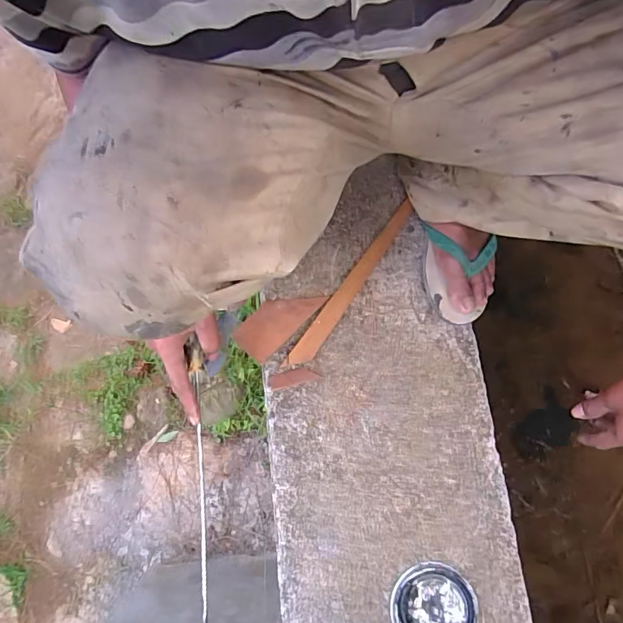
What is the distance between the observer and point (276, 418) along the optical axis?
581 millimetres

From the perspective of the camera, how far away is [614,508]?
47.80 inches

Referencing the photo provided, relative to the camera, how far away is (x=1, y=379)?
1.21 metres

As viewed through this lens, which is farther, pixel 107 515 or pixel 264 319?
pixel 107 515

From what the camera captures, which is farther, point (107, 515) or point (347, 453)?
point (107, 515)

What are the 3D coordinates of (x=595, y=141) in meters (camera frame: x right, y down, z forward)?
(0.196, -0.116, 0.323)

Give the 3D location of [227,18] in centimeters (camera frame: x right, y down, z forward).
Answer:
(-4.9, -16.6, 27.2)

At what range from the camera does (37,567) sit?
1.07m

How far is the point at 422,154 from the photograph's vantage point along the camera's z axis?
19.01 inches

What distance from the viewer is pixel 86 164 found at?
250 mm

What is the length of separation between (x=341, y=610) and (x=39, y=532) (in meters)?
0.97

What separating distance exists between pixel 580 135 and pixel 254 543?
1.05 meters

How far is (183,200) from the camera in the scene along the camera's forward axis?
0.26 metres

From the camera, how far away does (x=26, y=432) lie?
3.846 ft

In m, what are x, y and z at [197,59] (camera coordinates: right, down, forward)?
(-0.074, -0.160, 0.301)

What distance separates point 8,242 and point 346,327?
1.28 metres

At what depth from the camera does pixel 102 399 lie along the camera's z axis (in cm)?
118.4

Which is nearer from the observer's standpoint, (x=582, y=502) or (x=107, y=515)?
(x=107, y=515)

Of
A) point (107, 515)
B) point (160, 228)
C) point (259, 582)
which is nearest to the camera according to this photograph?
point (160, 228)

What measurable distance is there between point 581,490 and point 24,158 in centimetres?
202.7

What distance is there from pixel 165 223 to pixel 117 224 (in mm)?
24

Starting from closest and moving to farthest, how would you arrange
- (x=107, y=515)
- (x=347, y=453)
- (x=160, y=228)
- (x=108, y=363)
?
(x=160, y=228) → (x=347, y=453) → (x=107, y=515) → (x=108, y=363)

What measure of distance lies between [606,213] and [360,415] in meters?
0.36
